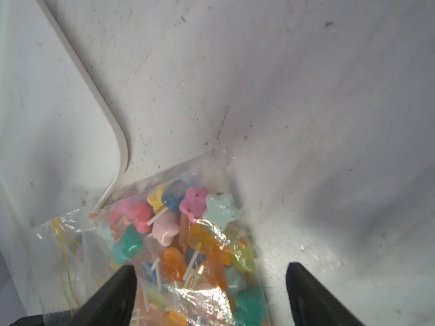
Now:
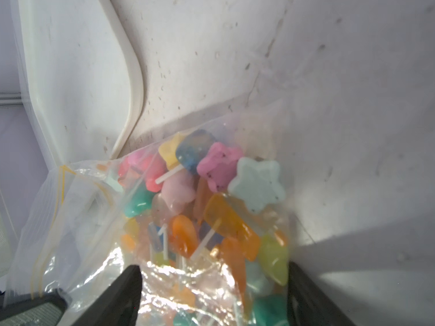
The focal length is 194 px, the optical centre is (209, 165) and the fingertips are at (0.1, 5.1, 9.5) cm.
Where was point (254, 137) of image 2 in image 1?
[212, 180]
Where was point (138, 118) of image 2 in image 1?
[122, 174]
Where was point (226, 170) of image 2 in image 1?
[199, 205]
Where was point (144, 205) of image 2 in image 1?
[135, 248]
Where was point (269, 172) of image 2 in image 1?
[226, 201]
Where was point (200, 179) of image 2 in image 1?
[181, 216]
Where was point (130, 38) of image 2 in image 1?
[115, 116]
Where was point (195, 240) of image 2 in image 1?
[183, 264]
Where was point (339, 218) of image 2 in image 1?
[270, 231]
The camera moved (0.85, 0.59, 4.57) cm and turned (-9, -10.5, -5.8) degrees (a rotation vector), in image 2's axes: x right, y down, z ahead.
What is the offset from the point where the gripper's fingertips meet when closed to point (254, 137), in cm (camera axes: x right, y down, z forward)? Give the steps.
Match in image 1: (212, 180)
Lens distortion: small, but non-square pixels can throw off triangulation
Depth by eye ≈ 9.2 cm
Right of the camera = (x − centre x) × depth ÷ focal length = (254 − 209) × 9.2 ÷ 194 = 2.1 cm
Down from the camera = (y − centre y) × depth ÷ focal length = (137 − 165) × 9.2 ÷ 194 = -1.3 cm
From the fingertips = (right, down, depth) − fingertips = (2.1, -1.3, 9.2) − (0.1, 5.1, 9.5) = (2.0, -6.4, -0.3) cm
Would closing now pinch that exact spot? no
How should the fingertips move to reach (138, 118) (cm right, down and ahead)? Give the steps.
Match in image 1: (122, 174)
Lens distortion: small
With the camera's turn undone = (122, 174) rotated by (9, 10.5, 5.8) degrees = (162, 137)
Disparity in x = 162 − 138 = 24 px
Pixels from centre = 162 − 209 = -47 px
Depth = (focal length × move right − pixels from centre × move ahead) ÷ disparity = (194 × 0.85 − (-47) × 4.57) ÷ 24 = (164.9 − (-214.79)) ÷ 24 = 379.69 ÷ 24 = 15.8 cm
Right of the camera ≈ -5.8 cm
Down from the camera ≈ -3.6 cm
From the fingertips = (right, down, depth) − fingertips = (-5.8, -3.6, 15.8) − (0.1, 5.1, 9.5) = (-5.9, -8.7, 6.3) cm
Would closing now pinch that exact spot? no
